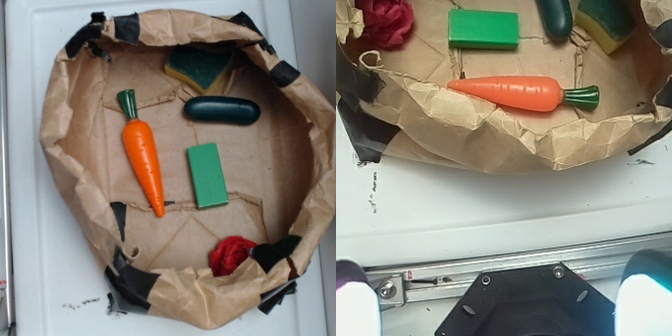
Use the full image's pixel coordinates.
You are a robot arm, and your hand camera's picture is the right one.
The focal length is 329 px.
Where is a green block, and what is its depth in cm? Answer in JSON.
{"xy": [482, 30], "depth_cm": 28.3}
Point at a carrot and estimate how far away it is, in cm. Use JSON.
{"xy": [517, 92], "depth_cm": 27.5}
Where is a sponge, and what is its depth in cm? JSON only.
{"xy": [608, 11], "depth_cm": 26.8}
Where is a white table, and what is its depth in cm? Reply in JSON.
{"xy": [511, 204], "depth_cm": 28.0}
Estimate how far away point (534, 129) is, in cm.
28.9
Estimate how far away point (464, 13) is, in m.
0.282
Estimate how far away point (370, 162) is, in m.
0.286
